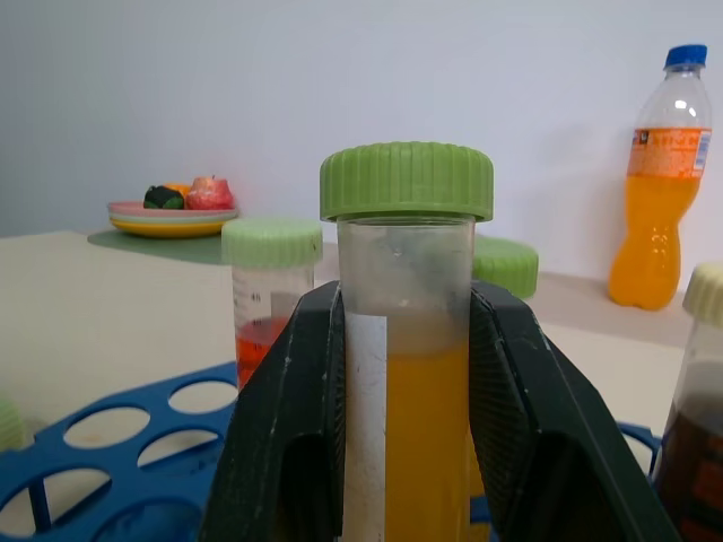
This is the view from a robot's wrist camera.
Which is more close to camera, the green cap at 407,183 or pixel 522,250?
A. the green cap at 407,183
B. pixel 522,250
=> A.
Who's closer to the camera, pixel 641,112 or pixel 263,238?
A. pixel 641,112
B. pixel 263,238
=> B.
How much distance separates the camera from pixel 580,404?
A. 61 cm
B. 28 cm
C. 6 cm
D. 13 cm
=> C.
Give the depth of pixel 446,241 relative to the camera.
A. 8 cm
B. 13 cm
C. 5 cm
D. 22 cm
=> A.
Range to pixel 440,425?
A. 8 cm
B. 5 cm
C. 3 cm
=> A.
